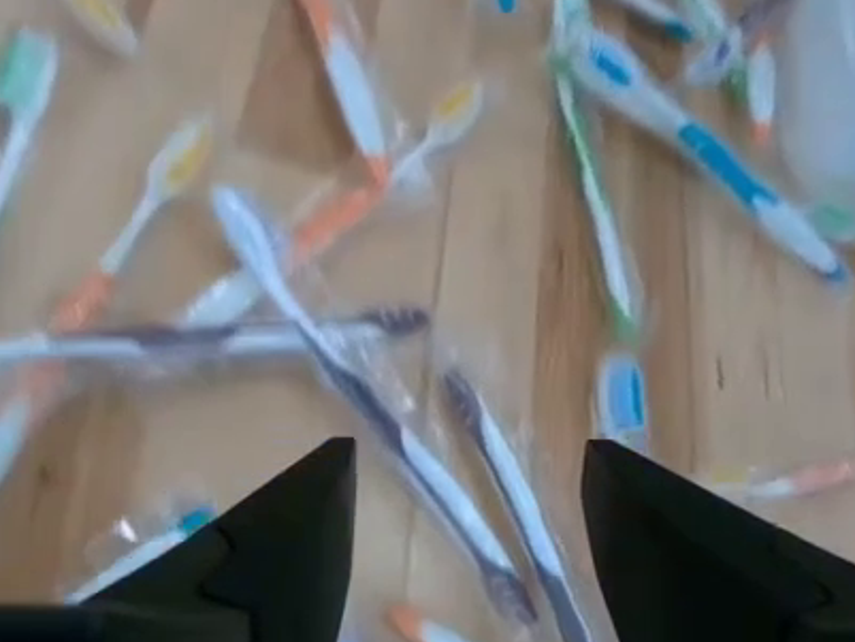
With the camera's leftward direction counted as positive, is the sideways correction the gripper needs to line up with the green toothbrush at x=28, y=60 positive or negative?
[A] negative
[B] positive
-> [B]
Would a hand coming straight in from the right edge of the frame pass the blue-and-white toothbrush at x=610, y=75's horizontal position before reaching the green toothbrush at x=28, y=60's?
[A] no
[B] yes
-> [B]
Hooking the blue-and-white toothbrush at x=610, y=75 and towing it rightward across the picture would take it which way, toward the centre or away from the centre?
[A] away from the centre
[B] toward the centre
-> [A]
